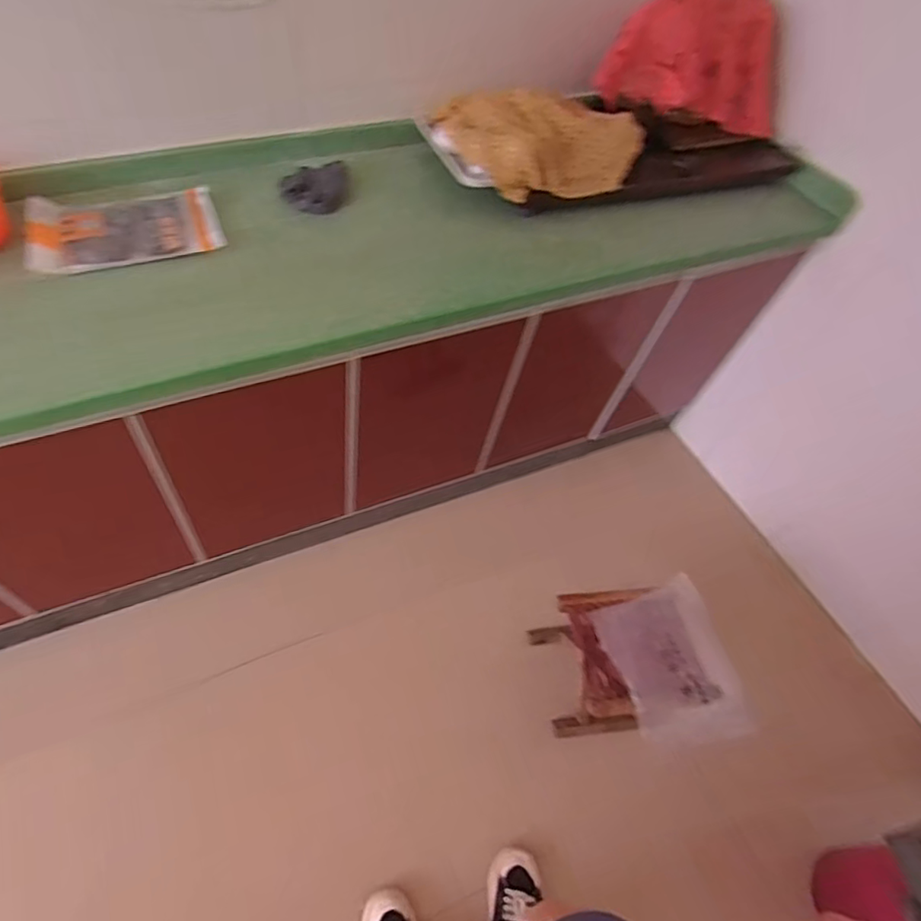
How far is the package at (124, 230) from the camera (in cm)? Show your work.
Edges: (24, 239), (221, 226)
True size ≈ 35.3 cm
Apparent size = √((221 − 24)² + (239 − 226)²) = 197 px
Focal length ≈ 560 px
Distance from the camera = focal length × true size ÷ apparent size = 560 × 35.3 ÷ 197 = 100.3 cm
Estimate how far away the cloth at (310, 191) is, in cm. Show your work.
Edges: (278, 188), (350, 188)
True size ≈ 14.4 cm
Apparent size = 350 − 278 = 72 px
Distance from the camera = focal length × true size ÷ apparent size = 560 × 14.4 ÷ 72 = 112.0 cm
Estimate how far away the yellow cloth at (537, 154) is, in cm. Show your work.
Edges: (448, 145), (642, 128)
True size ≈ 41.1 cm
Apparent size = √((642 − 448)² + (145 − 128)²) = 195 px
Distance from the camera = focal length × true size ÷ apparent size = 560 × 41.1 ÷ 195 = 118.0 cm
